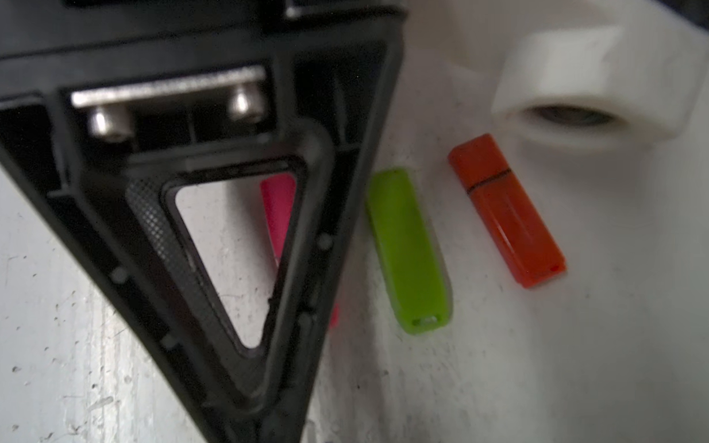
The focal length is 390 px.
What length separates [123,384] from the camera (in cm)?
12.7

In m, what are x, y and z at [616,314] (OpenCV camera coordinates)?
(0.092, 0.032, 0.159)

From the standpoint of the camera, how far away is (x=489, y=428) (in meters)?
0.141

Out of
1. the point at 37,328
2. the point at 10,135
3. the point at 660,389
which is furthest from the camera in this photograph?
the point at 660,389

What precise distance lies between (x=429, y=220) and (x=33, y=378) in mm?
162

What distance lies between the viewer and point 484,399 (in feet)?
0.470

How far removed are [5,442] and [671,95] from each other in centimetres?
21.7

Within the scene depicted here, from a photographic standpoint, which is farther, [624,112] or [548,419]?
[548,419]

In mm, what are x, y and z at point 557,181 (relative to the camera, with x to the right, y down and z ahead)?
(77, -14, 173)

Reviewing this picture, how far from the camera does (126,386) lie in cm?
12.7

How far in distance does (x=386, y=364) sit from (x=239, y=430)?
0.075 meters

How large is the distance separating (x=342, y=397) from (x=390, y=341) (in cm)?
2.6

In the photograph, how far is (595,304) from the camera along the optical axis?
159 mm

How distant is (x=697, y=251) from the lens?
17.1 centimetres

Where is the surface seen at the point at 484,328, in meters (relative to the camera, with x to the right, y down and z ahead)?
(0.046, 0.037, 0.151)

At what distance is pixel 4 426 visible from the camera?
11.6 centimetres

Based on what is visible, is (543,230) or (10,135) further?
(543,230)

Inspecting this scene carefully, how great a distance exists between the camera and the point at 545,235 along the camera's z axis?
0.156 meters

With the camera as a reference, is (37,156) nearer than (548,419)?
Yes

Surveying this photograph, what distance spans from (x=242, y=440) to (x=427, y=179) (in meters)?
0.119

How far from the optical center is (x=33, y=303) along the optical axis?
0.428ft

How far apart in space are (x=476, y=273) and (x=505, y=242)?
14 mm

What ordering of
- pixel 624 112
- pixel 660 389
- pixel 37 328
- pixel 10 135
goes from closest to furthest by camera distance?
pixel 10 135, pixel 624 112, pixel 37 328, pixel 660 389
